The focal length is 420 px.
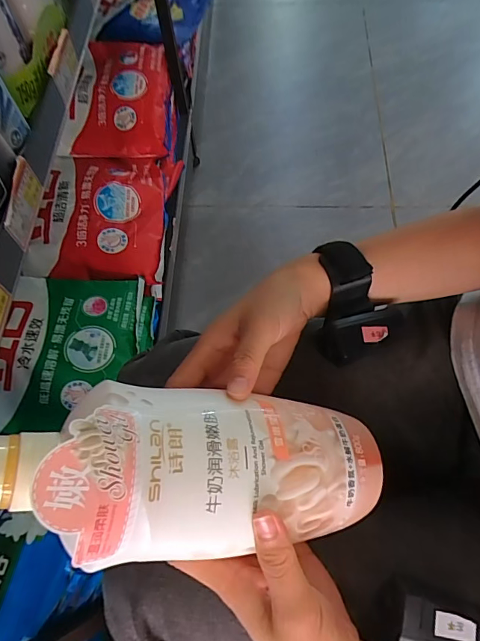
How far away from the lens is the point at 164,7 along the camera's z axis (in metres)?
0.782

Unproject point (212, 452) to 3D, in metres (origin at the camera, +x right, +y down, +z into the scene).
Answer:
(-0.014, 0.068, 0.216)

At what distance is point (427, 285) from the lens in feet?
1.145

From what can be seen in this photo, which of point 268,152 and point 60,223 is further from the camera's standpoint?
point 268,152

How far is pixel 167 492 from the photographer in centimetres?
19.7

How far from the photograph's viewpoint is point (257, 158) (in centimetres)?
106.9

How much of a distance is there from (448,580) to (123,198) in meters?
0.680

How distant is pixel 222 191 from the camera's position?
1.024 meters

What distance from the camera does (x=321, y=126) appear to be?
110.4 cm

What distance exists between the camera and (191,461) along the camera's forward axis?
20.8cm

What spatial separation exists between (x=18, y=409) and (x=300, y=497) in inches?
18.53

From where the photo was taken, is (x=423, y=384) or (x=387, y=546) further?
(x=423, y=384)

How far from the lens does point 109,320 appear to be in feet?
2.034

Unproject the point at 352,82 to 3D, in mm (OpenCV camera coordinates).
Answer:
(314, -663, 1165)

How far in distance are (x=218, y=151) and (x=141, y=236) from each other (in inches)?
19.28

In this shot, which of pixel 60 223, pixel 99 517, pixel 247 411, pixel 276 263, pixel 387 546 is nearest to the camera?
pixel 99 517

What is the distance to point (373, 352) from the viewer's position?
0.343 m

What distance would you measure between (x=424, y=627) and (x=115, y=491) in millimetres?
190

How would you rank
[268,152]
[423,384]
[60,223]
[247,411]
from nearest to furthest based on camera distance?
[247,411] < [423,384] < [60,223] < [268,152]

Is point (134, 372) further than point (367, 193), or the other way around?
point (367, 193)

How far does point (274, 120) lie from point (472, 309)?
932mm

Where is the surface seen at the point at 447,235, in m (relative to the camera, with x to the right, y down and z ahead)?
(0.169, -0.069, 0.340)

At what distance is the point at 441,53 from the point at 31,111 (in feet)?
3.915
